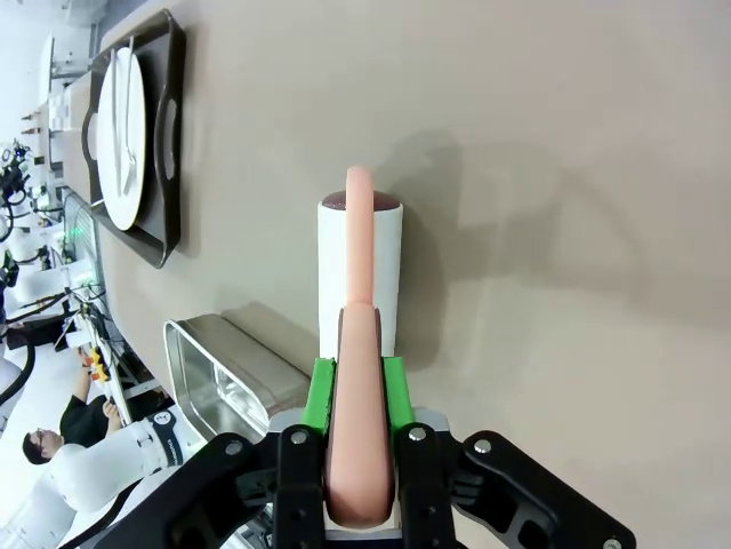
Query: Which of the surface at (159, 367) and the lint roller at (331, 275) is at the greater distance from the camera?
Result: The surface at (159, 367).
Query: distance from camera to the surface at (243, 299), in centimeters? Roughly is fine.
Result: 36 centimeters.
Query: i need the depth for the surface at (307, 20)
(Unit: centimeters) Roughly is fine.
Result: 24 centimeters.
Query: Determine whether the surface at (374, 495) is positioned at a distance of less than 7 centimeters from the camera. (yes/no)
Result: No.
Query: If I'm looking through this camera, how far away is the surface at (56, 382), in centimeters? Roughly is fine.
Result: 352 centimeters.
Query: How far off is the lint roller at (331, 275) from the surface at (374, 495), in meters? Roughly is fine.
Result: 0.12 meters.
